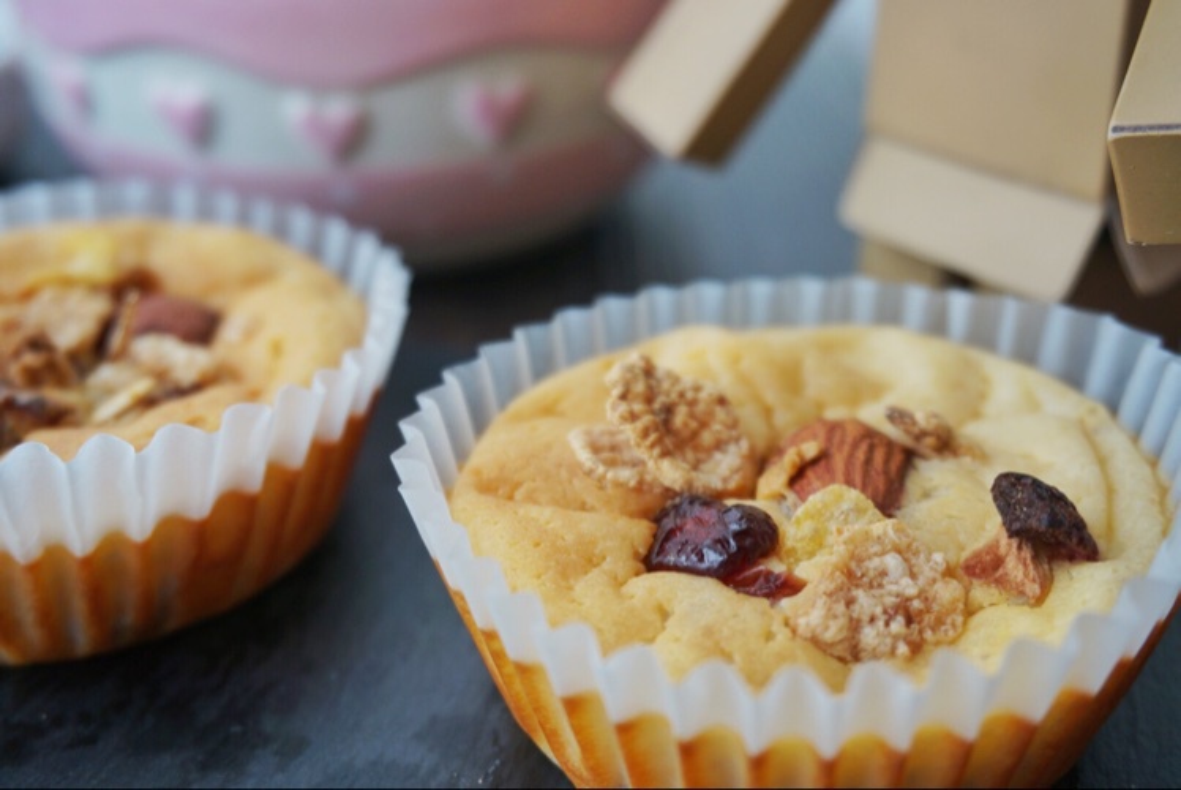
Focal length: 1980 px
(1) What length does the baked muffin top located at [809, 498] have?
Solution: approx. 0.065 m
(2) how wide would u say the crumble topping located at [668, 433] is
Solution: approx. 0.015 m
